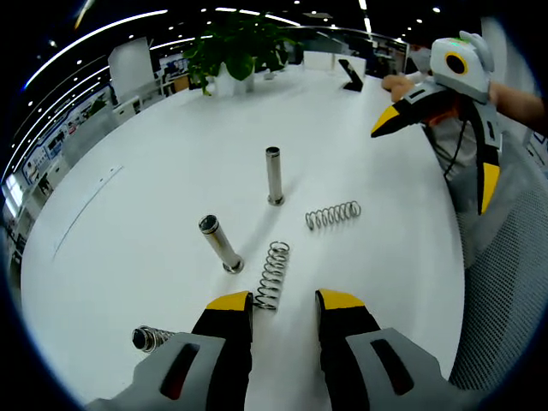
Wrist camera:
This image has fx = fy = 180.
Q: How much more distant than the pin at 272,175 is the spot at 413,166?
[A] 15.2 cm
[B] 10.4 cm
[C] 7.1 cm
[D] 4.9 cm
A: [C] 7.1 cm
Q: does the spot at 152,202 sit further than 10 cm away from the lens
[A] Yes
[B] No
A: [A] Yes
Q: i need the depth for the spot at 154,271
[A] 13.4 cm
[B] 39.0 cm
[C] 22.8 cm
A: [A] 13.4 cm
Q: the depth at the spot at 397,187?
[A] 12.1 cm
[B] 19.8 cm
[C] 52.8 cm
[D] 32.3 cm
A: [B] 19.8 cm
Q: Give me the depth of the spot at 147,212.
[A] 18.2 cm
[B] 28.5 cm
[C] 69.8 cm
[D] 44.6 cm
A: [A] 18.2 cm
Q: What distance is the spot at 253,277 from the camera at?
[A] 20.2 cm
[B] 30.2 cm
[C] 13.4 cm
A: [C] 13.4 cm
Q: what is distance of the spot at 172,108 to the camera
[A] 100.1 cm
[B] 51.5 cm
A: [B] 51.5 cm
